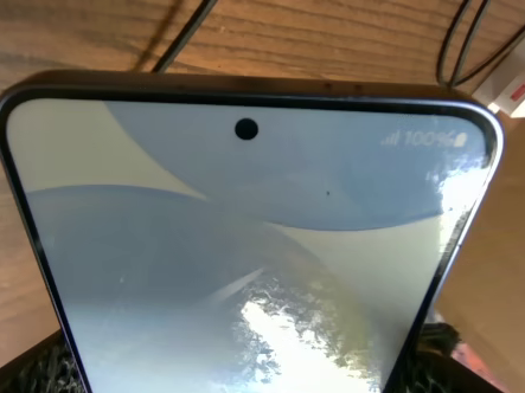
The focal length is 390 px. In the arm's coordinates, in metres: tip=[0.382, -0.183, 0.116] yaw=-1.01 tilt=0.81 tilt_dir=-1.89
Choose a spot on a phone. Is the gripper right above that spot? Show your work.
Phone: pixel (248, 206)
Spot straight below the gripper: (241, 349)
Offset right in the picture ≈ 0.009 m
Offset up in the picture ≈ 0.043 m
Picture right, in the arm's axes = (cos(yaw), sin(yaw)) = (cos(-1.01), sin(-1.01)) = (0.532, -0.847)
Picture up, in the arm's axes = (-sin(yaw), cos(yaw)) = (0.847, 0.532)
Move = offset right · picture right + offset up · picture up = 0.009 · (0.532, -0.847) + 0.043 · (0.847, 0.532) = (0.041, 0.015) m
Target = tip + move = (0.382, -0.183) + (0.041, 0.015) = (0.423, -0.168) m
Distance to move = √(0.041² + 0.015²) = 0.044 m
Lined up (within 0.02 m)? 0.044 ≥ 0.02, so no
